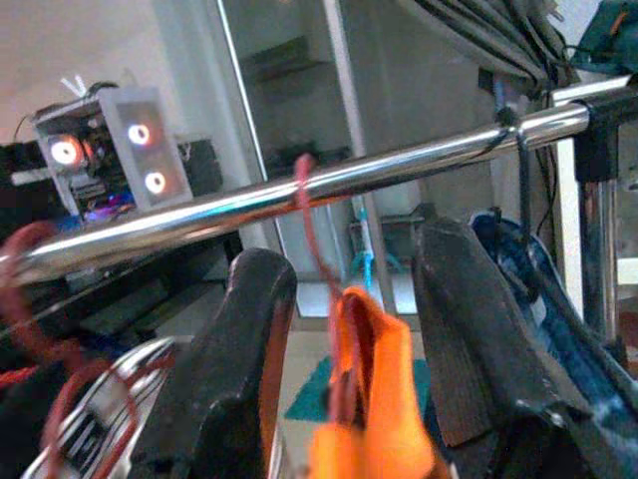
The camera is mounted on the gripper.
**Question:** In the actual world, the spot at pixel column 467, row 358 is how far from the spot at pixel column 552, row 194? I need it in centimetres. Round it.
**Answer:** Roughly 99 centimetres.

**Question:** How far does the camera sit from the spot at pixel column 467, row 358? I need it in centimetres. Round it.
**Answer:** I'd estimate 7 centimetres.

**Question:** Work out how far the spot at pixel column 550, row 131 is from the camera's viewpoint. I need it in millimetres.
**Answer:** 262 millimetres from the camera.

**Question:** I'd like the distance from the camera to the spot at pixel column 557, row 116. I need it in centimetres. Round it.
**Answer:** Roughly 26 centimetres from the viewpoint.

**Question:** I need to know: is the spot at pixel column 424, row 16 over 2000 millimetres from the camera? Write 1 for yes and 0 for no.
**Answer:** 0

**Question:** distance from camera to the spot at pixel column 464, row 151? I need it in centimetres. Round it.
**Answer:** Looks like 25 centimetres.

